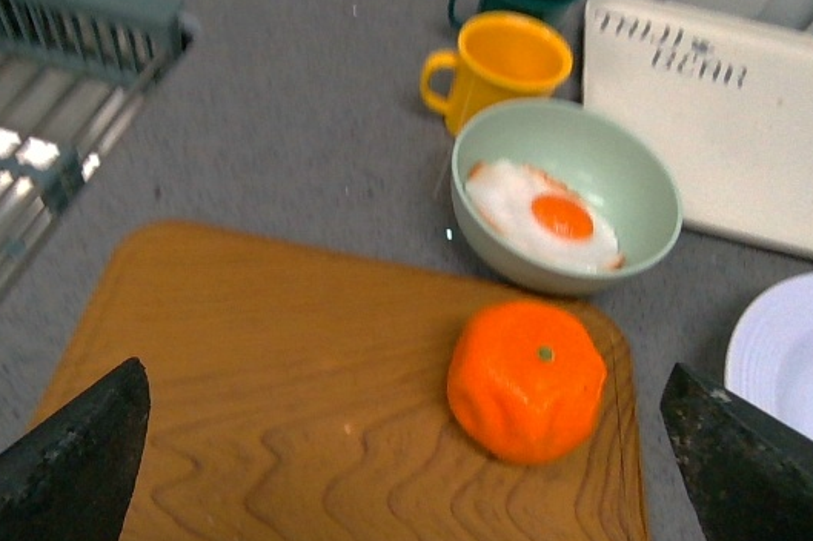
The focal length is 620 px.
If the plate at (783, 340) were shoved to the right across the picture, would it head toward the middle or the edge? Answer in JSON. Answer: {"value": "the edge"}
In a 1x2 grid whose cells are indexed by increasing x, which cell contains the plate at (783, 340), column 0 or column 1? Answer in JSON. Answer: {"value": "column 1"}
As the wrist camera sees it, which direction, right or left, takes the gripper away from contact with the orange at (526, 374)? Answer in JSON. Answer: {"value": "left"}
